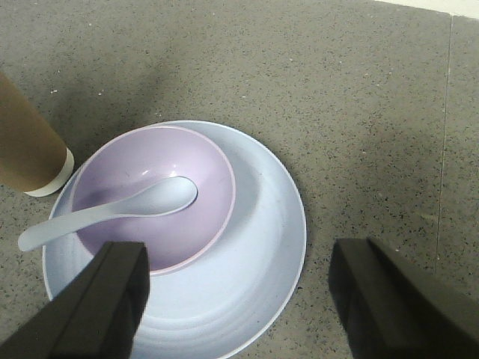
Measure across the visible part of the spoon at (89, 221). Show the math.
Actual span ≈ 15.0 cm
Edges: (19, 245), (195, 187)
Span in pixels = √((195 − 19)² + (245 − 187)²) = 185 px
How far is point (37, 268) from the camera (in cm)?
33.4
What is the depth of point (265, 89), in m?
0.436
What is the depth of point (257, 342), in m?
0.298
